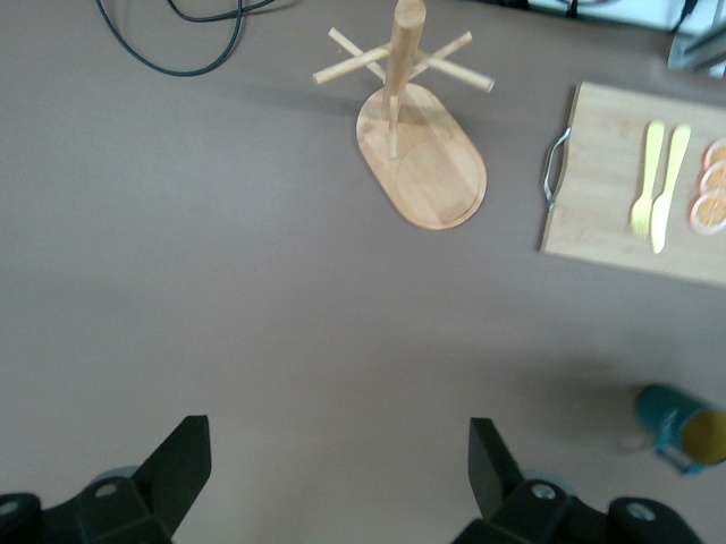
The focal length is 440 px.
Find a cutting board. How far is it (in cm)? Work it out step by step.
Location: (601, 178)
Opposite edges: (633, 268), (665, 98)
Apparent span = sqrt((665 - 633)^2 + (268 - 98)^2) = 173 px
True span: about 24.1 cm
Distance from the camera = focal length * true span / apparent span = 440 * 24.1 / 173 = 61.3 cm
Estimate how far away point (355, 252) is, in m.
0.64
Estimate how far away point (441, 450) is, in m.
0.67
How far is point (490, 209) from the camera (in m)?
0.64
